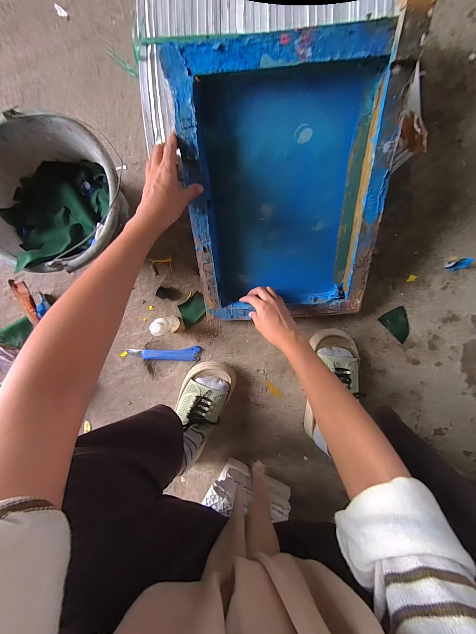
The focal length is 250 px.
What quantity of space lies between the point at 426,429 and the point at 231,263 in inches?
21.38

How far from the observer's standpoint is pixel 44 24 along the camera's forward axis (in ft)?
1.718

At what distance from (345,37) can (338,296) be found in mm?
357

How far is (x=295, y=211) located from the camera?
0.429 meters

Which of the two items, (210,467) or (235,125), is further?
(210,467)

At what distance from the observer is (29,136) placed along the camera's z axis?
41.6cm

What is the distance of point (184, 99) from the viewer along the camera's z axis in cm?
32.9

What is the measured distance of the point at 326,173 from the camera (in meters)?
0.394

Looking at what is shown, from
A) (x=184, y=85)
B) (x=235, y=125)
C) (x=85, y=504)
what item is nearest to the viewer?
(x=85, y=504)

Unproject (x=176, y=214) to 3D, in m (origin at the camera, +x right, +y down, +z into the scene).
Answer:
(-0.083, -0.138, 0.339)

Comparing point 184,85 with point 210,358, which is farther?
point 210,358

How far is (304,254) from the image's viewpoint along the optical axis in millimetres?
468

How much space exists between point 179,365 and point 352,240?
1.429ft

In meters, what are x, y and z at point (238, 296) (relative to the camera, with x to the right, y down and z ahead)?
(0.001, -0.043, 0.514)

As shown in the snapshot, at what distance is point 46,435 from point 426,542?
0.946ft

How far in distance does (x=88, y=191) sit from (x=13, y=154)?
0.376 ft

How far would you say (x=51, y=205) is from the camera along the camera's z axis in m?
0.465

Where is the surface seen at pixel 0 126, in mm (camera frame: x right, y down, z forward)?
(-369, -295, 389)

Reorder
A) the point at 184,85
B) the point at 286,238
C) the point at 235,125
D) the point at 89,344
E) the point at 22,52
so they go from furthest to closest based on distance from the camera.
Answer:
the point at 22,52 → the point at 286,238 → the point at 235,125 → the point at 184,85 → the point at 89,344

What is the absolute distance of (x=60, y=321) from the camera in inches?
7.95

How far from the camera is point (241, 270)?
19.42 inches

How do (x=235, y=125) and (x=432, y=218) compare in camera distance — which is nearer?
(x=235, y=125)

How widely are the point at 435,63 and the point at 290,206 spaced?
424 mm
